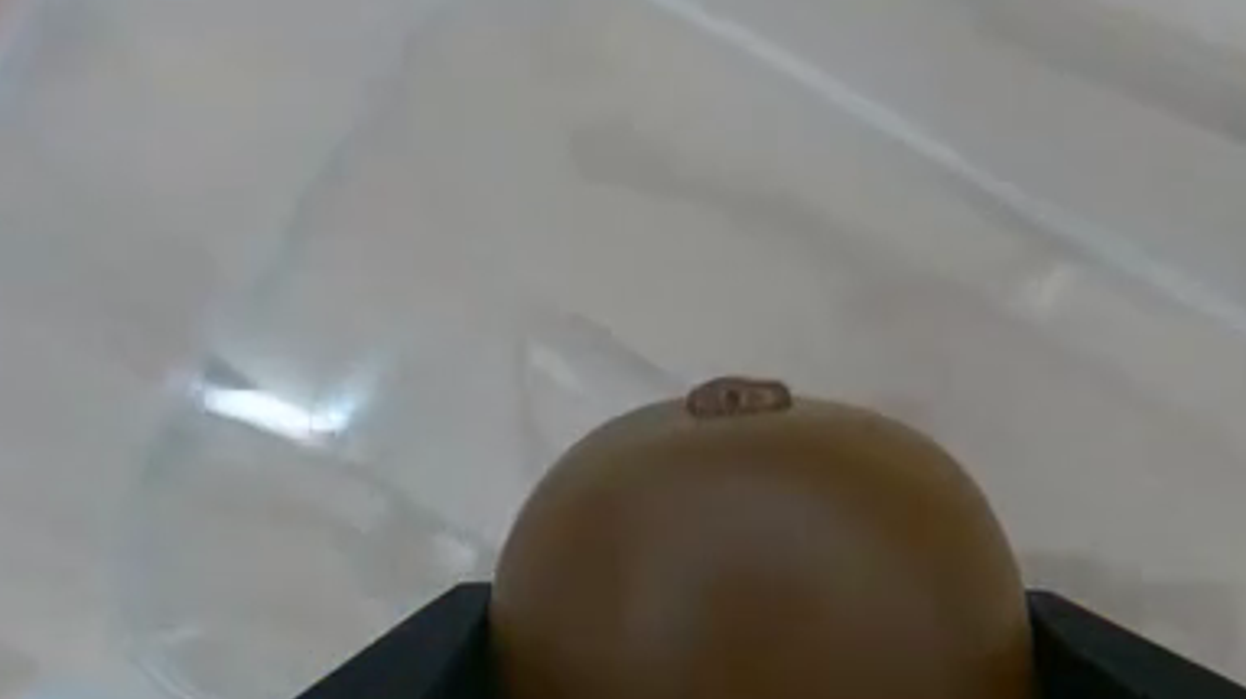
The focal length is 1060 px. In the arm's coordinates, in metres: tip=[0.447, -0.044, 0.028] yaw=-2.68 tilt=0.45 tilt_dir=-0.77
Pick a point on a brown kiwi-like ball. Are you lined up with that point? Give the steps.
Brown kiwi-like ball: pixel (762, 664)
Where the gripper would land: (779, 648)
Error right in the image ≈ 0.000 m
Error up in the image ≈ 0.001 m
Image right, in the arm's axes = (cos(yaw), sin(yaw)) = (cos(-2.68), sin(-2.68)) = (-0.895, -0.445)
Image up, in the arm's axes = (-sin(yaw), cos(yaw)) = (0.445, -0.895)
Move = error right × image right + error up × image up = 0.000 × (-0.895, -0.445) + 0.001 × (0.445, -0.895) = (0.000, -0.001) m
Target = tip + move = (0.447, -0.044) + (0.000, -0.001) = (0.447, -0.045) m
Length of the move = √(0.000² + (-0.001)²) = 0.001 m
Lined up (within 0.02 m)? 0.001 < 0.02, so yes
